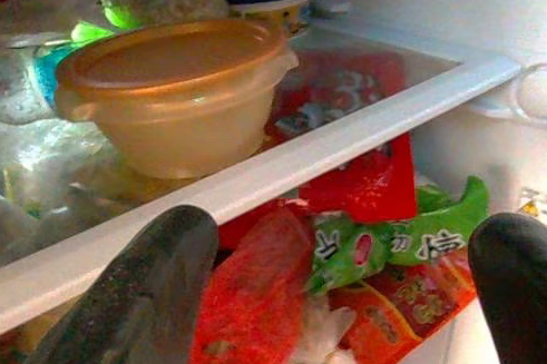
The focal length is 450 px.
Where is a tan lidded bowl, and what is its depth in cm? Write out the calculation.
Position in the image: (173, 84)
Endpoints: (61, 116), (275, 91)
Size in pixels = sqrt((275 - 61)^2 + (116 - 91)^2) = 215 px
True size: about 11.1 cm
Depth = focal length * true size / size in pixels = 450 * 11.1 / 215 = 23.2 cm
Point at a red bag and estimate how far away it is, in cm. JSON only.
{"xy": [252, 327], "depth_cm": 32.7}
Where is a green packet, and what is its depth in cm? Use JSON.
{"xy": [397, 239], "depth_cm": 37.3}
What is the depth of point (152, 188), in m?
0.260
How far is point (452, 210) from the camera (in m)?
0.362
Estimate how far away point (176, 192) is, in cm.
23.7
